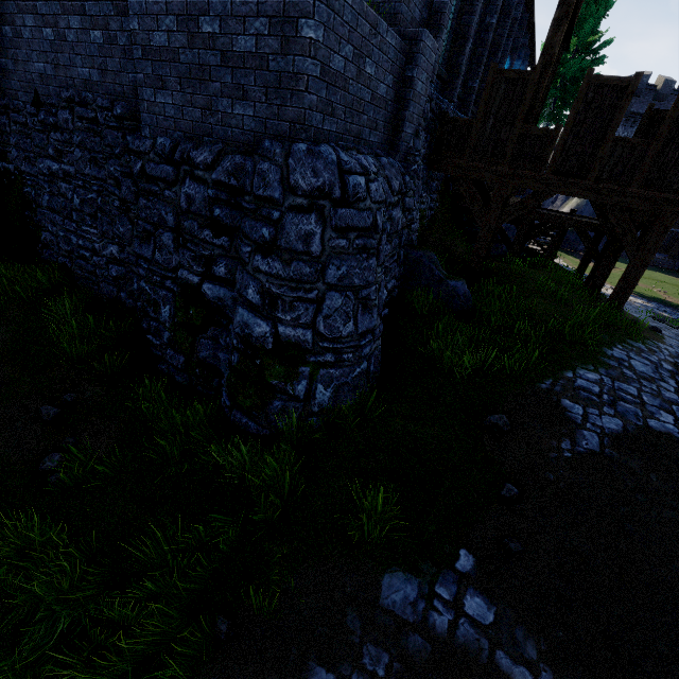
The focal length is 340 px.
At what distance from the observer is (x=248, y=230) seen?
5043 millimetres

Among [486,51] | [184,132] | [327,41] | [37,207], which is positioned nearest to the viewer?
[327,41]

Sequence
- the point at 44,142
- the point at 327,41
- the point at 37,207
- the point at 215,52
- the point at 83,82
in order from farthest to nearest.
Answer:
the point at 37,207 → the point at 44,142 → the point at 83,82 → the point at 215,52 → the point at 327,41

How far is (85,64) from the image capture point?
6375 mm

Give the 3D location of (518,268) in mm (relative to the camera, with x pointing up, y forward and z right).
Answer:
(2335, 11234, 5916)

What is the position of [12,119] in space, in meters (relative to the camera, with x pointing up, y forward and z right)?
(5.13, 7.92, -7.63)

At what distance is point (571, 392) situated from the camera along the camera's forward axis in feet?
19.2

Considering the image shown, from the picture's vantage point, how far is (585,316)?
813 centimetres

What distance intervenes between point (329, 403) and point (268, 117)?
14.2 feet

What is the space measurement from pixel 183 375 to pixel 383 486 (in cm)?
454

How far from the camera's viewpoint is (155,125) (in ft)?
19.7

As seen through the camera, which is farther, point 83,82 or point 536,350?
point 83,82

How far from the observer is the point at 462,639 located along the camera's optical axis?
3502 millimetres

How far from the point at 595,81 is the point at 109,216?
11.2 m

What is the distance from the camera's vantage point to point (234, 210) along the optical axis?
17.8 feet

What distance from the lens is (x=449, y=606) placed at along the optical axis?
370 centimetres

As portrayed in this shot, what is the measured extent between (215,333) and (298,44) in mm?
4459

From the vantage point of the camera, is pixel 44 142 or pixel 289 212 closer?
pixel 289 212

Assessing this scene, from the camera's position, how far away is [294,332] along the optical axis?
5000 mm

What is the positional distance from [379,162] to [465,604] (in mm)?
6702

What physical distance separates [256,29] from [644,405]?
8.27m

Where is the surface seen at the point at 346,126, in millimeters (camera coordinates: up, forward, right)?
(3544, 5656, 115)

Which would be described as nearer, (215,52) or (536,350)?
(215,52)
